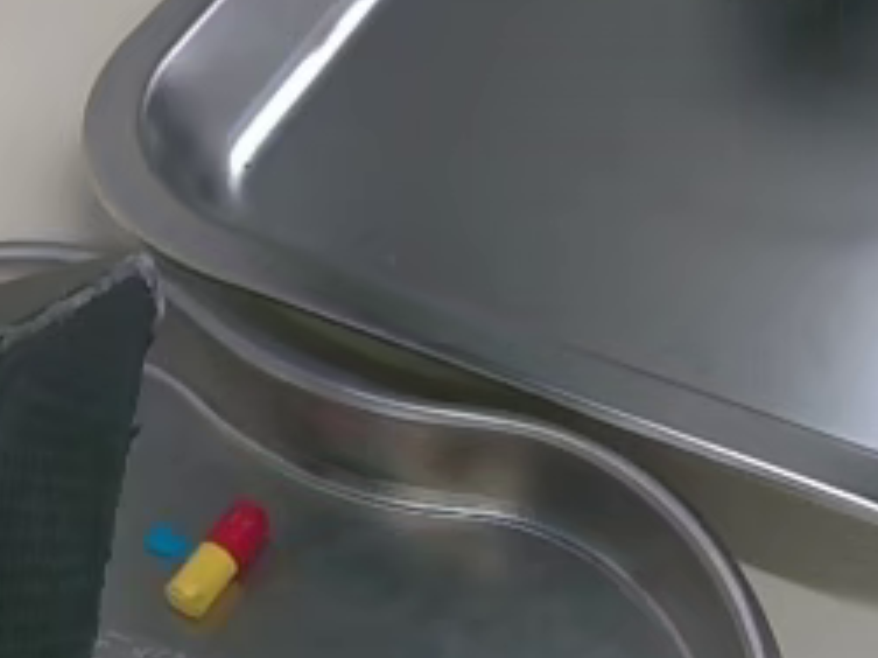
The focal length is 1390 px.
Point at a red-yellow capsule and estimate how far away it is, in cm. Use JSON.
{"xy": [232, 547], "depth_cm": 22.2}
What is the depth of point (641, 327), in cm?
26.2
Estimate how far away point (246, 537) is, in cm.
22.4
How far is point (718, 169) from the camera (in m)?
0.292
